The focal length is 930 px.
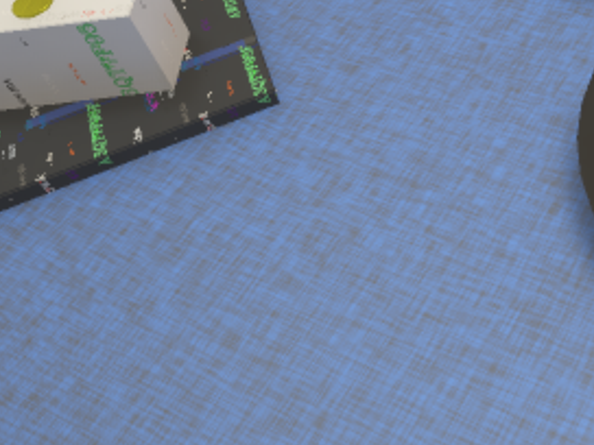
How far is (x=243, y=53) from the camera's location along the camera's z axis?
0.527 meters

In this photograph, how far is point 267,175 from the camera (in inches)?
18.96

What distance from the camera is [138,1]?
495 mm

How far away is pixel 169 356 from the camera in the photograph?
0.436 m
